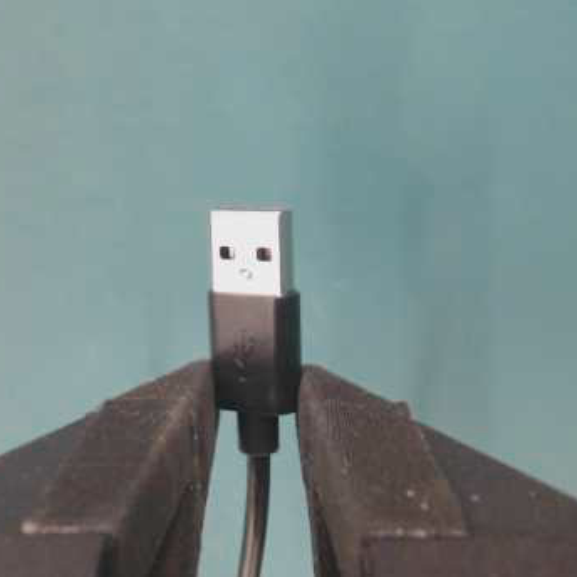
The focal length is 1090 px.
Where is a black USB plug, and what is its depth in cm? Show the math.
Position in the image: (252, 296)
Edge pixels: (210, 333), (299, 330)
Span in the image = sqrt((299 - 210)^2 + (333 - 330)^2) = 89 px
Real span: about 1.3 cm
Distance from the camera = focal length * real span / span in the image = 1090 * 1.3 / 89 = 15.9 cm
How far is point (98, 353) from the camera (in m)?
0.229
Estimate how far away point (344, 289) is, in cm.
22.6
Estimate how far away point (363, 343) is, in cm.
22.8
